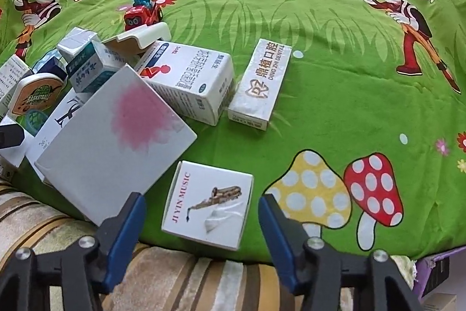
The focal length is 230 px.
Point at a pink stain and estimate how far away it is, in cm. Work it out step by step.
Pixel: (142, 121)
Edge pixels: (117, 97), (162, 143)
Apparent span = √((162 − 117)² + (143 − 97)²) = 64 px
Actual span ≈ 3.9 cm
Depth = focal length × actual span / apparent span = 230 × 3.9 / 64 = 14.0 cm
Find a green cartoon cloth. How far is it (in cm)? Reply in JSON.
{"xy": [381, 145], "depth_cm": 14.5}
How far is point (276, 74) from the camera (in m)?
0.168
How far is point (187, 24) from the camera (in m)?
0.234
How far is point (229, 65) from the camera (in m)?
0.157
